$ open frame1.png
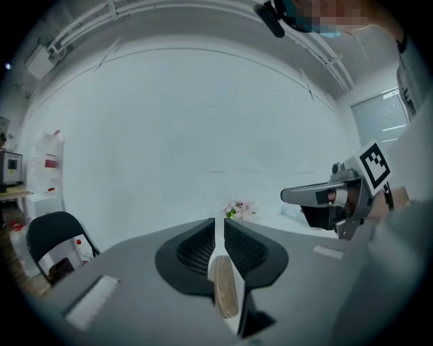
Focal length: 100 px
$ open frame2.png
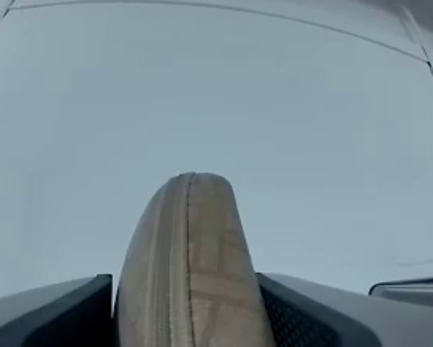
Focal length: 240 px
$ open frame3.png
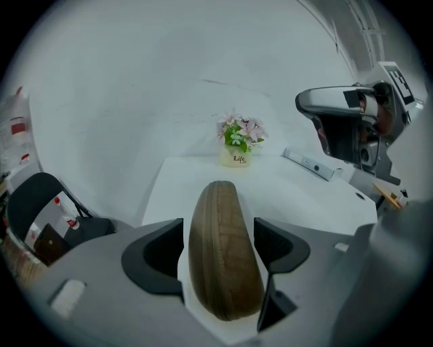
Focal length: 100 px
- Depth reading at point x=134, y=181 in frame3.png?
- ~39.4 cm
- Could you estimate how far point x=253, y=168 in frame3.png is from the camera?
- ~38.0 cm
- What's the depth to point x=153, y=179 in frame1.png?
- ~47.5 cm
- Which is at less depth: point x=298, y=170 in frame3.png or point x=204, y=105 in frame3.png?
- Point x=204, y=105 in frame3.png
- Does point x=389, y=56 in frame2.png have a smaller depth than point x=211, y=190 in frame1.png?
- No
